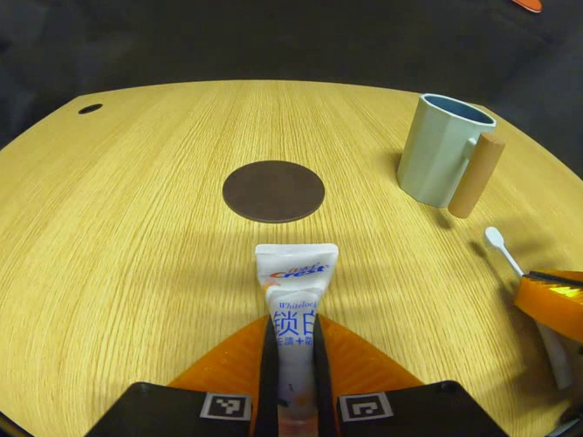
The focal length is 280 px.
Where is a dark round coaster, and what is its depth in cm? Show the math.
Pixel: (273, 191)
Endpoints: (222, 191), (325, 191)
Apparent span = 325 - 222 = 103 px
Physical span ≈ 9.6 cm
Depth = focal length * physical span / apparent span = 280 * 9.6 / 103 = 26.1 cm
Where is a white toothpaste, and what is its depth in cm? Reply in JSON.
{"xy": [296, 291], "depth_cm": 13.9}
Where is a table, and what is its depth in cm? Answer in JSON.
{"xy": [83, 230], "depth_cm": 20.1}
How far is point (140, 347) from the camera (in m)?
0.132
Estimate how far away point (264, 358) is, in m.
0.098
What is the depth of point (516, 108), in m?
0.652
